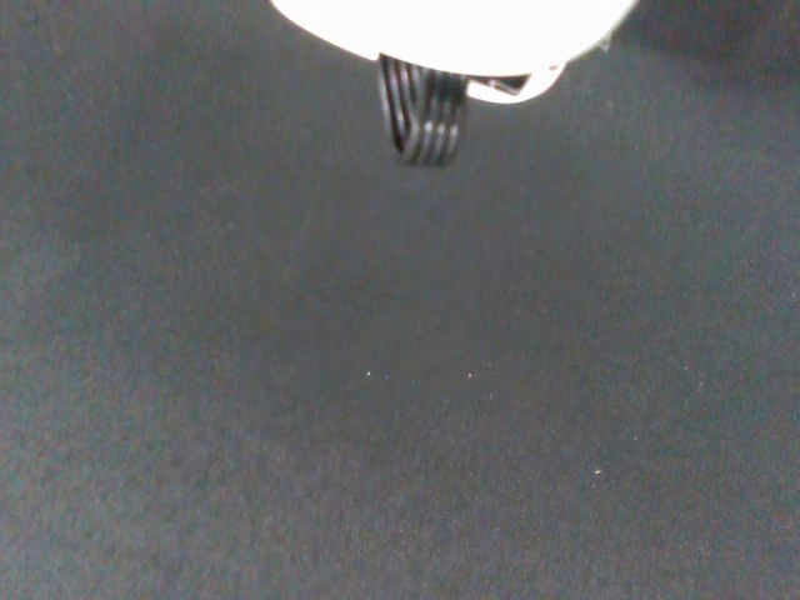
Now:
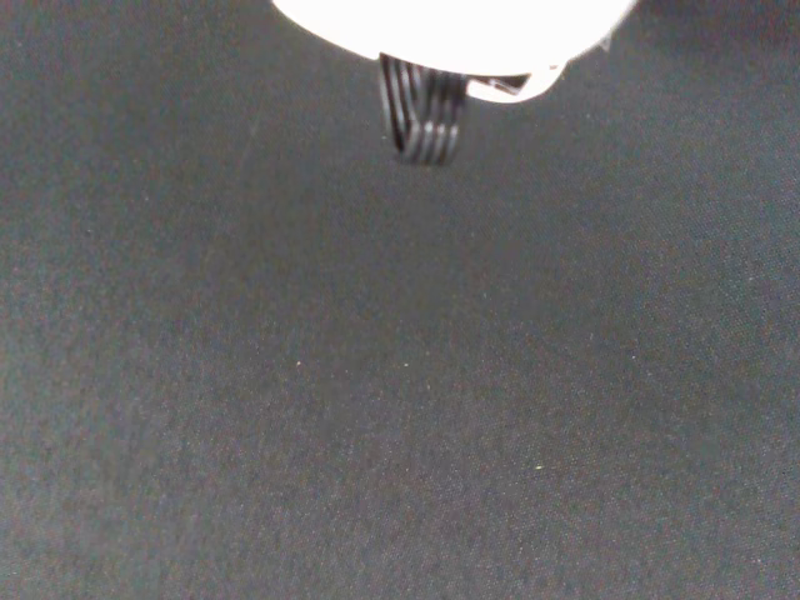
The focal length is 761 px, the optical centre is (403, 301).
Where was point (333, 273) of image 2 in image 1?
[402, 290]
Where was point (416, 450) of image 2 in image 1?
[482, 455]
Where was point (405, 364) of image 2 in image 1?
[470, 374]
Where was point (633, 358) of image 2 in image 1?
[686, 369]
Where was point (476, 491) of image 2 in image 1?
[539, 495]
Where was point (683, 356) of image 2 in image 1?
[733, 367]
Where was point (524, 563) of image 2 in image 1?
[586, 563]
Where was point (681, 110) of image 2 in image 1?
[725, 141]
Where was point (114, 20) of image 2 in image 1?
[204, 64]
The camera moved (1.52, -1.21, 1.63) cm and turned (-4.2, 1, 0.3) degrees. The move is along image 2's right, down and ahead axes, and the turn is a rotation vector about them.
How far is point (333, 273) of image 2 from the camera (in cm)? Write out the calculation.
Match in image 1: (402, 290)
Lens distortion: small
Without the rotation = (402, 290) rotated by (4.2, -1, -0.3) degrees = (388, 234)
Shift in x = 388 - 333 = 55 px
Pixels from centre = 388 - 403 = -15 px
Depth = (focal length * move right - pixels from centre * move ahead) / shift = (761 * 1.52 - (-15) * 1.63) / 55 = (1156.72 - (-24.45)) / 55 = 1181.17 / 55 = 21.5 cm
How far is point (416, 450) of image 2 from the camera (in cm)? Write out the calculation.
Match in image 1: (482, 455)
Lens distortion: small
Without the rotation = (482, 455) rotated by (4.2, -1, -0.3) degrees = (468, 397)
Shift in y = 397 - 450 = -53 px
Pixels from centre = 397 - 301 = 96 px
Depth = (focal length * move down - pixels from centre * move ahead) / shift = (761 * (-1.21) - 96 * 1.63) / (-53) = (-920.81 - 156.48) / (-53) = -1077.29 / (-53) = 20.3 cm
